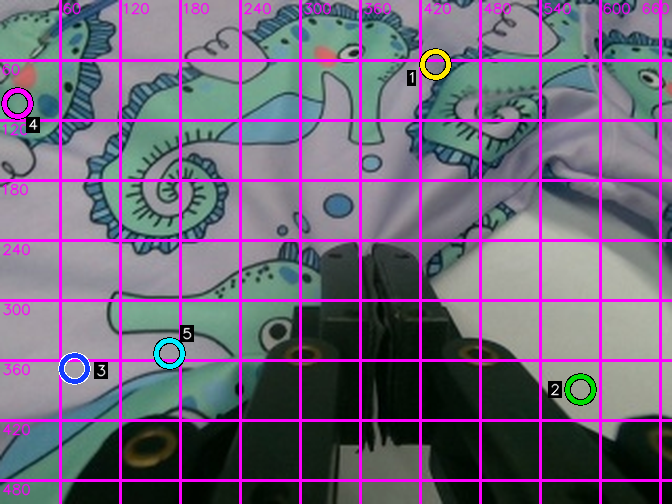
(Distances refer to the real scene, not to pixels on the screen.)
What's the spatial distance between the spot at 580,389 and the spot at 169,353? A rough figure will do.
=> Approximately 0.10m.
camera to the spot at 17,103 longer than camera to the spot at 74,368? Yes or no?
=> Yes.
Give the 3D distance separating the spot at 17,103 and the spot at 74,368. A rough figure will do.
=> Approximately 0.09m.
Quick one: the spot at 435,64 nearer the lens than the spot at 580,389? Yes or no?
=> No.
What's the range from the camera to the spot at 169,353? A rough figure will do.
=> Approximately 0.11m.
